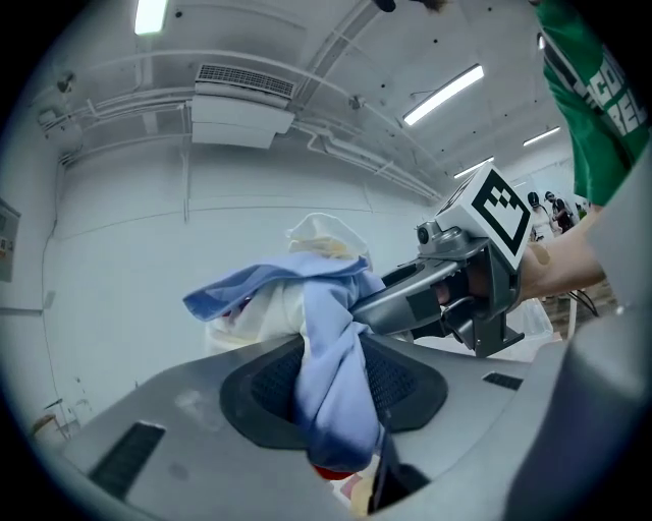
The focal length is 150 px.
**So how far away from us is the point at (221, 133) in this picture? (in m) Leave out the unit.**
1.08

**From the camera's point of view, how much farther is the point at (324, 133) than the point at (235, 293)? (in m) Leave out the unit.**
1.43

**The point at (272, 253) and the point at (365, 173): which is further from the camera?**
point at (365, 173)

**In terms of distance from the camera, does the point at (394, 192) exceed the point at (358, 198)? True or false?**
True.

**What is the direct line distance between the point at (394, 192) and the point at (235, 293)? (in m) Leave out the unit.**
4.08

